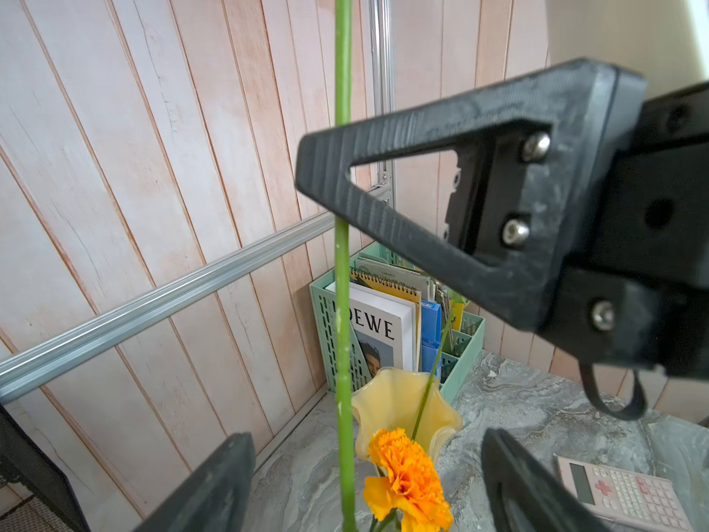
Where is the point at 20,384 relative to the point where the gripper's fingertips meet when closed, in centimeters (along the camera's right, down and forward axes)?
(-33.2, 5.7, 21.1)

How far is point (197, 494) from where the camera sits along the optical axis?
0.225 feet

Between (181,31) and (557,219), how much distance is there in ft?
1.632

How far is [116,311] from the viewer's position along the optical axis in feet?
1.222

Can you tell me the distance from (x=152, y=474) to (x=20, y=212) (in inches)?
14.62

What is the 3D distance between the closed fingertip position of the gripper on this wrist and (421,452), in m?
0.164

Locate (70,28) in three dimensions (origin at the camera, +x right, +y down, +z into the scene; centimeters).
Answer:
(-28.7, -22.6, 32.1)

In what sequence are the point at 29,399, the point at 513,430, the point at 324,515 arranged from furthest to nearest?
the point at 513,430, the point at 324,515, the point at 29,399

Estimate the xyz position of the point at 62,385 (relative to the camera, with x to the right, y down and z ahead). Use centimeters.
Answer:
(-34.1, 13.1, 36.1)

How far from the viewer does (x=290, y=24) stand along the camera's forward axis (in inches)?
19.83

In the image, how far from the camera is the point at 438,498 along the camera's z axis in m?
0.206

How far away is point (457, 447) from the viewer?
55.4 cm

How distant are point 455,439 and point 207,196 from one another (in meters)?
0.598

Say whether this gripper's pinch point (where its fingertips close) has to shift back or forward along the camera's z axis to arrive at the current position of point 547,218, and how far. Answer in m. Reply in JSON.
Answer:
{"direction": "back", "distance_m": 0.021}

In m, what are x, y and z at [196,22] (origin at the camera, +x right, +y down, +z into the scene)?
(-0.205, -0.297, 0.404)

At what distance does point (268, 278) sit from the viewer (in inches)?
22.40

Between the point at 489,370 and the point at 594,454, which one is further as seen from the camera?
the point at 489,370

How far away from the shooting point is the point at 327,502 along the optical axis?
0.505 meters

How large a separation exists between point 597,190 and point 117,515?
0.626 metres

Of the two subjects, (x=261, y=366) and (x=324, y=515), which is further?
(x=261, y=366)

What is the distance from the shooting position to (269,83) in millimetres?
496

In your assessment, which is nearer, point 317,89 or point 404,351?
point 404,351

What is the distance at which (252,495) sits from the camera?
530 mm

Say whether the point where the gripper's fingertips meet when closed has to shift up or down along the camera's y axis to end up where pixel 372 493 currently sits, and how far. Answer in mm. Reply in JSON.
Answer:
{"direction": "down", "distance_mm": 105}

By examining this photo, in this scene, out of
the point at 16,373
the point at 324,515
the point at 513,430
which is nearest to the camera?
the point at 16,373

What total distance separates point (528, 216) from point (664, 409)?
82.8 cm

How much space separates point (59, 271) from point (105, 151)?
0.448ft
